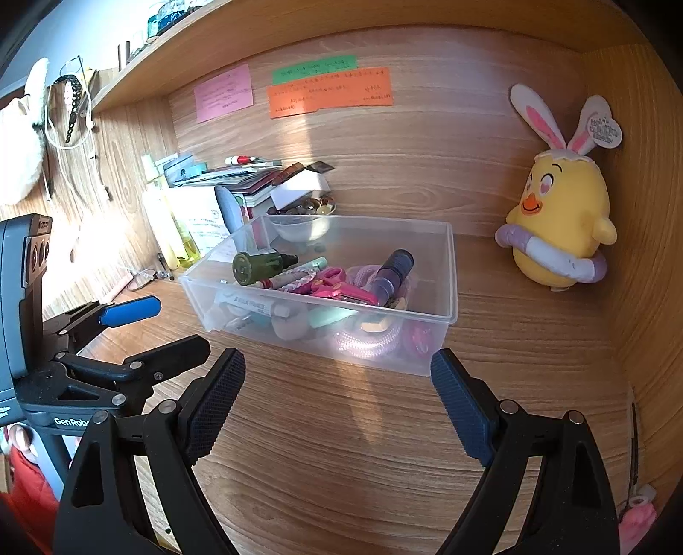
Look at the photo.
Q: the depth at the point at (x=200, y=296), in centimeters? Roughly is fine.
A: 25 cm.
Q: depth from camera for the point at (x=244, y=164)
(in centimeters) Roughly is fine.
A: 43 cm.
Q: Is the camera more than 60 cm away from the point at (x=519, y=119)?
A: Nope.
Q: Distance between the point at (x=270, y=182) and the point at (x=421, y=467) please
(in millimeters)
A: 421 mm.
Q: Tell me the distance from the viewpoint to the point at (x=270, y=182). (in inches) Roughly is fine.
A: 16 in.
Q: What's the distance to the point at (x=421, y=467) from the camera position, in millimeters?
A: 144 mm.
